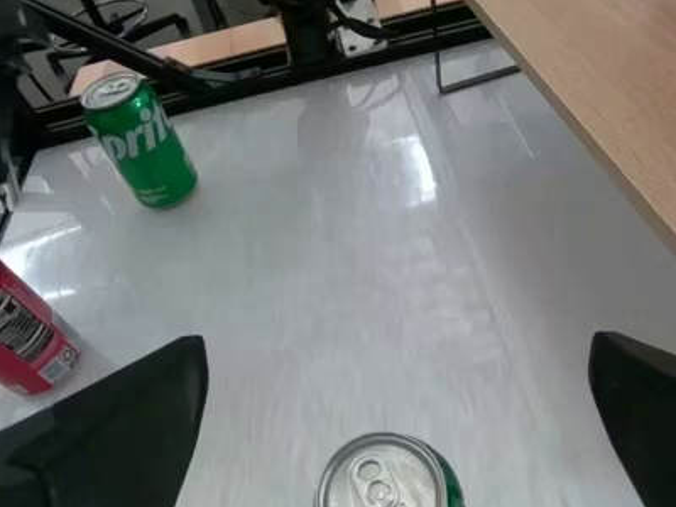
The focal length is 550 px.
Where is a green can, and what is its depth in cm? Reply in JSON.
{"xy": [127, 120], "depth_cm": 48.0}
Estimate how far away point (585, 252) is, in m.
0.43
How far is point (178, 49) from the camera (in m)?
0.78
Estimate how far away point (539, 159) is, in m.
0.51
